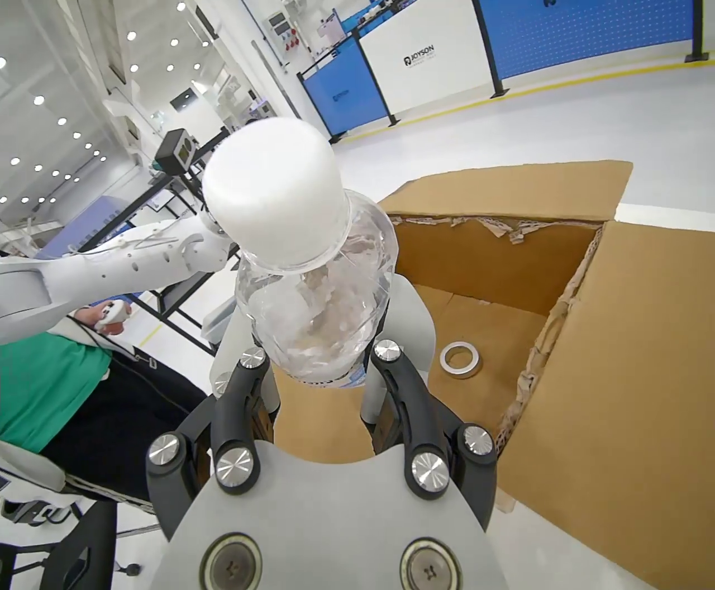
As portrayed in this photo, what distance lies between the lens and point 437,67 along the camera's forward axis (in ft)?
8.742

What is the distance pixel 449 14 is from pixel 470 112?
85.2cm

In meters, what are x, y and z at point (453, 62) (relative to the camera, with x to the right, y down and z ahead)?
(1.167, -2.260, 2.530)

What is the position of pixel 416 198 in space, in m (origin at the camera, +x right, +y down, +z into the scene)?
(0.116, -0.134, 0.398)

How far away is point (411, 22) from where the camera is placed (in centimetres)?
246.4

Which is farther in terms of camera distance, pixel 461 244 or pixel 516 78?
pixel 516 78

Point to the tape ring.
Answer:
(461, 360)

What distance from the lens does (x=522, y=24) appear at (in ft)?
6.400

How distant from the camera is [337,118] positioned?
3.985 meters

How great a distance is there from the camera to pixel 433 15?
231.4 centimetres

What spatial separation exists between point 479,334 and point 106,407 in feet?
2.451

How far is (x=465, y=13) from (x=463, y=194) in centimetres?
308.1

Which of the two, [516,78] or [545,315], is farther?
[516,78]

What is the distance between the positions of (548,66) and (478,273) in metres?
2.993

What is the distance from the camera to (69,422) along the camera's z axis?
1.676ft

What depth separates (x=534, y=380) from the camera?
175 mm

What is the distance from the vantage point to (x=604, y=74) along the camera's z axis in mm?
1786

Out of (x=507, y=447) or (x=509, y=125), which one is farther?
(x=509, y=125)
